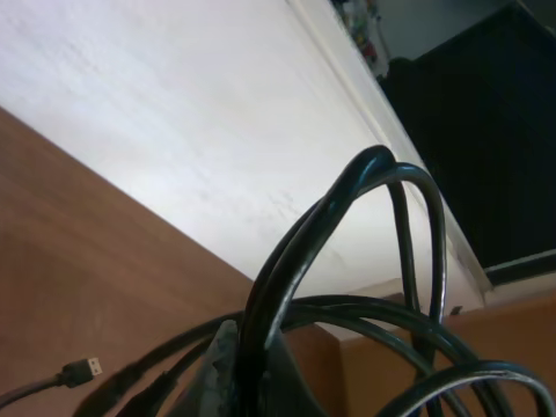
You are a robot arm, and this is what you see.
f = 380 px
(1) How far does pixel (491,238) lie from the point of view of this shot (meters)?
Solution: 0.785 meters
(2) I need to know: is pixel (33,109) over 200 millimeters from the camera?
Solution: yep
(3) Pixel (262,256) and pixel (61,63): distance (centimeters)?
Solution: 45.6 centimeters
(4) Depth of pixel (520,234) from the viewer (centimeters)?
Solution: 77.6 centimeters
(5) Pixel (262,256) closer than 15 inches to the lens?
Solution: nope
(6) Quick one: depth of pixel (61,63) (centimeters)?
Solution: 41.5 centimeters
